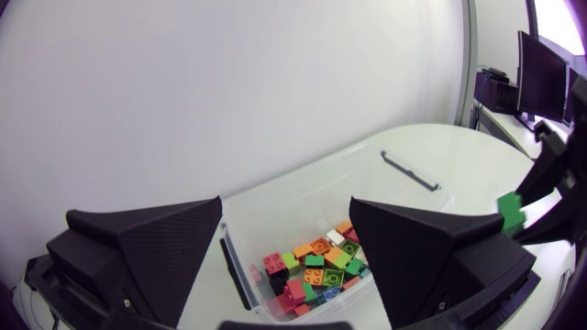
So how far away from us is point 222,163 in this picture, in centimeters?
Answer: 50.3 cm
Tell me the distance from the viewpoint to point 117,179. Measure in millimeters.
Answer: 378 mm
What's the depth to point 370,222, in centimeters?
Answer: 8.2 cm
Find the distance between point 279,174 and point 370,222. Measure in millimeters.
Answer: 524 mm
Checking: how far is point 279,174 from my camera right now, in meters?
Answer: 0.601 m
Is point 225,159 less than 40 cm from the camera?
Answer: no
